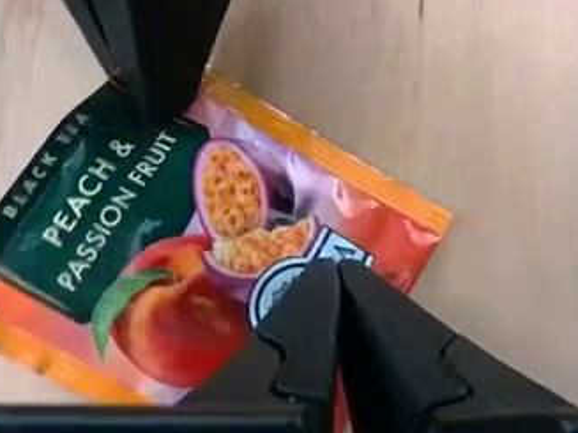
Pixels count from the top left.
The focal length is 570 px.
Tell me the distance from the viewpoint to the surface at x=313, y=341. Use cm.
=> 7.3 centimetres.
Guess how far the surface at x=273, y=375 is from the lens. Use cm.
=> 6.5 centimetres.
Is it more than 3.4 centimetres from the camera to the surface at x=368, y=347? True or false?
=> True.
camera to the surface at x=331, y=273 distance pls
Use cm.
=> 10.0 centimetres.
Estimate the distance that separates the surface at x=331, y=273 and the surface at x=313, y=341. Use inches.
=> 1.1 inches.
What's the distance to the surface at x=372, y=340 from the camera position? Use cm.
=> 7.8 centimetres.
